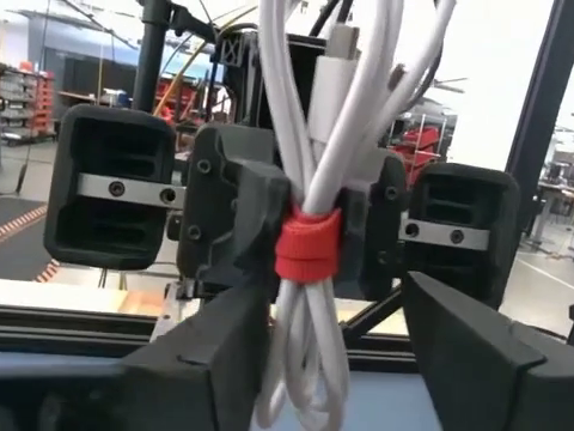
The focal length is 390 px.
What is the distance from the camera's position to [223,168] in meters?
0.142

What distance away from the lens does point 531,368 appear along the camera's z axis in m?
0.056

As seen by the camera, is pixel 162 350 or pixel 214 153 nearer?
pixel 162 350

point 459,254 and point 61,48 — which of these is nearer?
point 459,254

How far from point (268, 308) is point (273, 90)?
0.053 m

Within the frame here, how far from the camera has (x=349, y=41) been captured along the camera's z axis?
0.297ft

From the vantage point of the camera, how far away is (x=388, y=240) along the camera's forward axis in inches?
5.83

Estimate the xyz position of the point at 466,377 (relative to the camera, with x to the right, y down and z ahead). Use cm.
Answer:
(3.4, 3.1, 7.2)

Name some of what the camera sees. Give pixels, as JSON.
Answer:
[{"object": "red tie", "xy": [306, 244]}]

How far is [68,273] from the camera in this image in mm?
2289

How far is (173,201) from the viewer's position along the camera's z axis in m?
0.162

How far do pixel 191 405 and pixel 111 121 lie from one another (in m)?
0.133

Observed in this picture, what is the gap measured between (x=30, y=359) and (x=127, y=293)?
17.3 centimetres

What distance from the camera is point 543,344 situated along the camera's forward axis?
63mm

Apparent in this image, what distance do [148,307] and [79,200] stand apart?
452 mm

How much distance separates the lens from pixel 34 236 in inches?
107.63

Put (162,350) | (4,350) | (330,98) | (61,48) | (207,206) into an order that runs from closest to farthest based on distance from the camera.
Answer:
(162,350)
(330,98)
(207,206)
(4,350)
(61,48)

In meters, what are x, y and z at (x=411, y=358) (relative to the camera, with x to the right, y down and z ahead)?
(0.181, 0.207, 0.549)
